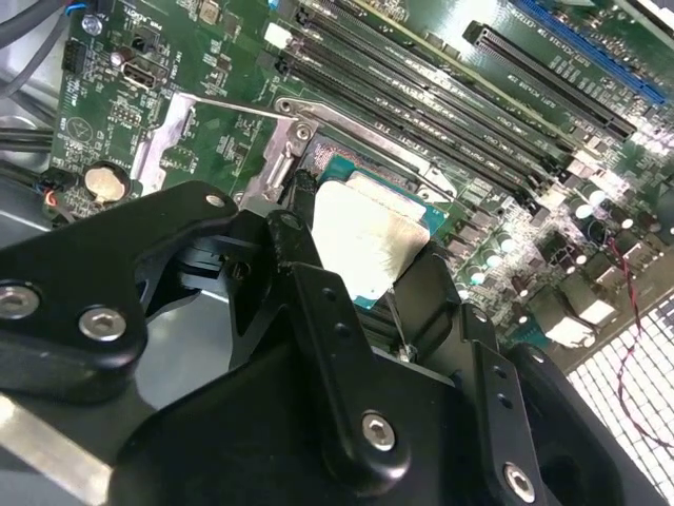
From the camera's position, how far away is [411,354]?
4.98 inches

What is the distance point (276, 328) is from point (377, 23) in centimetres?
14.2

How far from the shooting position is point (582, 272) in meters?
0.240

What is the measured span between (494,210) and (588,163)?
49 millimetres

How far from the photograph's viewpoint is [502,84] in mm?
188

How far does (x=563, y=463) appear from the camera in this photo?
0.300ft

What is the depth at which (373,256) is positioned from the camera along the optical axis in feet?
0.488

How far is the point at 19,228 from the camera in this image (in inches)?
8.68

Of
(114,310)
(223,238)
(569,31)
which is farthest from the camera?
(569,31)

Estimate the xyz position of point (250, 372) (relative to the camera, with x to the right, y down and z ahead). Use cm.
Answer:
(-1.4, 2.0, 7.0)

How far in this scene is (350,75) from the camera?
18.6cm

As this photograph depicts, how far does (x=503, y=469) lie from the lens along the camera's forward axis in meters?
0.068

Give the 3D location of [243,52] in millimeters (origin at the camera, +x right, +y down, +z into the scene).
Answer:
(-40, -88, 183)

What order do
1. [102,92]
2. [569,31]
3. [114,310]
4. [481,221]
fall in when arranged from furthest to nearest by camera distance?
[481,221] > [102,92] > [569,31] > [114,310]

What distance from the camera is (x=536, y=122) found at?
0.196m

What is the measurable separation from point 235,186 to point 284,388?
0.166m

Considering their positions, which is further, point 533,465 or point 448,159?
point 448,159

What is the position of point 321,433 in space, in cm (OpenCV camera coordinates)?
(-0.2, 2.8, 6.3)

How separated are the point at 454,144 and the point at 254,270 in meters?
0.138

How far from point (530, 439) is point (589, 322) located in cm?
19.0

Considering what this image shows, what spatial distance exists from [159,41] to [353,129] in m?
0.094

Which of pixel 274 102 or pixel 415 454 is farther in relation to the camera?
pixel 274 102

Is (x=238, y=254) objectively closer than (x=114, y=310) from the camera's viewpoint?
No
